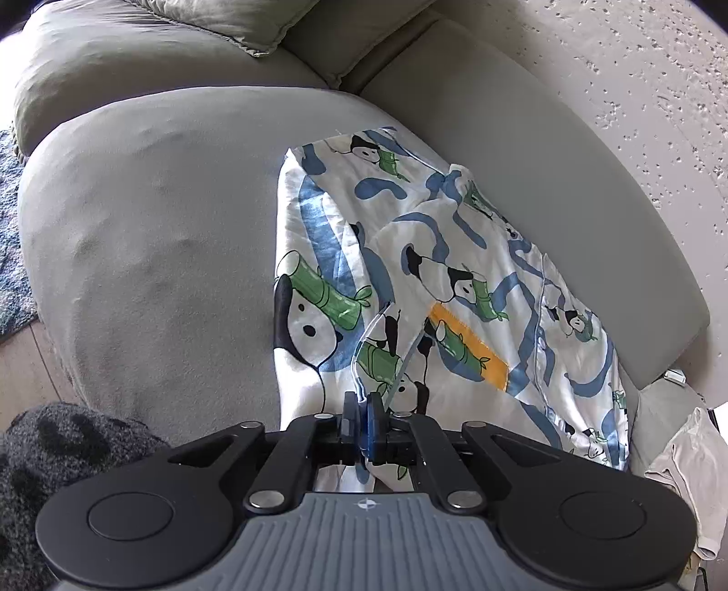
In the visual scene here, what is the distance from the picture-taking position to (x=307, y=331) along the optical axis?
0.638ft

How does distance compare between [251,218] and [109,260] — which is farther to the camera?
[251,218]

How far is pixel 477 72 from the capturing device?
0.455m

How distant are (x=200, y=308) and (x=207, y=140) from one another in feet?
0.581

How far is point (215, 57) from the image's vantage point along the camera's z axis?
0.359 metres

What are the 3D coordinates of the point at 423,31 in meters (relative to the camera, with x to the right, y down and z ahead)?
(0.106, -0.537, 0.454)

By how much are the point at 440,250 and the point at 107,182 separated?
1.017 ft

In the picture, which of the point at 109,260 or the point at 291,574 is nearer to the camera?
the point at 291,574

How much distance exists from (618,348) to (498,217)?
1.128 ft

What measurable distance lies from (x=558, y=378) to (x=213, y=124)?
460 mm

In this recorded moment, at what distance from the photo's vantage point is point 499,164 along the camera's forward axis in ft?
1.634

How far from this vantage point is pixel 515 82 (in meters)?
0.439

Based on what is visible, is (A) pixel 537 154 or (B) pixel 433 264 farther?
(A) pixel 537 154

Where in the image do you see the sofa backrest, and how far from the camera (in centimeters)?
(546, 150), 46.1 centimeters

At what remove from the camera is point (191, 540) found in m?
0.042

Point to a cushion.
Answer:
[181,17]

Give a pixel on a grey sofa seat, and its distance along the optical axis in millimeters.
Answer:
(150, 254), 160 millimeters

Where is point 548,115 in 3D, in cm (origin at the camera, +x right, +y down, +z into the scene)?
(31.3, -34.6, 44.1)

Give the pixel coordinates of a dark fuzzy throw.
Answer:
(46,454)

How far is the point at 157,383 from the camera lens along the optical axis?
5.21 inches

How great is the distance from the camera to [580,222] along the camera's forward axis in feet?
1.559
